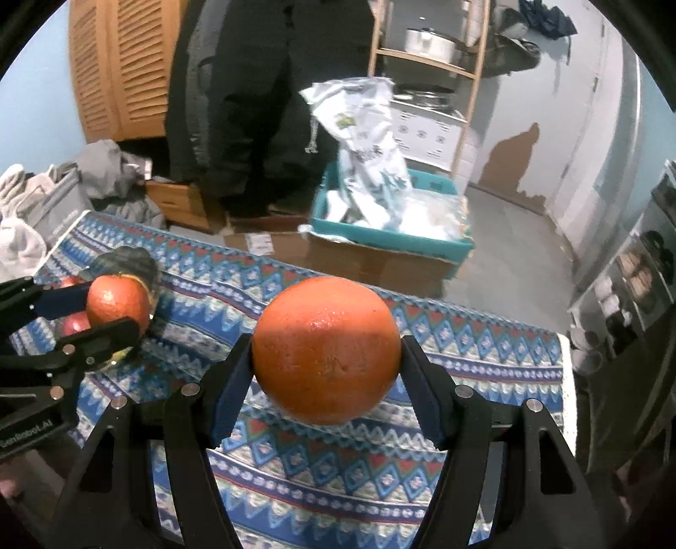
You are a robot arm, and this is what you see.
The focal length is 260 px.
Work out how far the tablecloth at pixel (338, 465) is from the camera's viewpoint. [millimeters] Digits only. 235
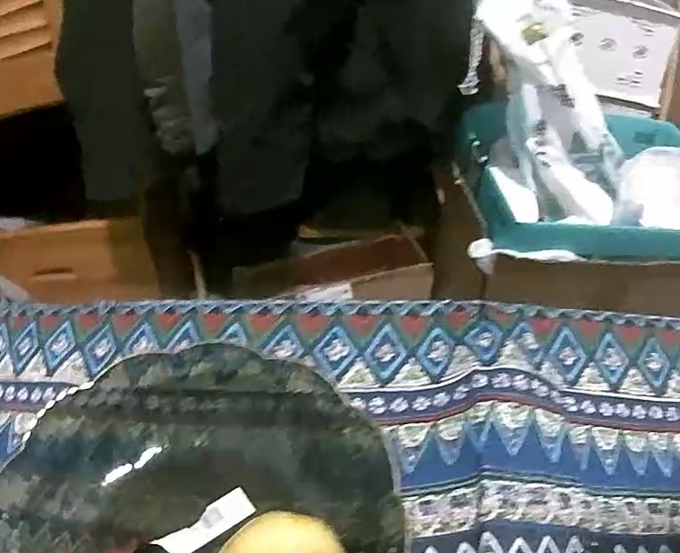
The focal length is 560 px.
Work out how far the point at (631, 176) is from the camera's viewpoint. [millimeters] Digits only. 581
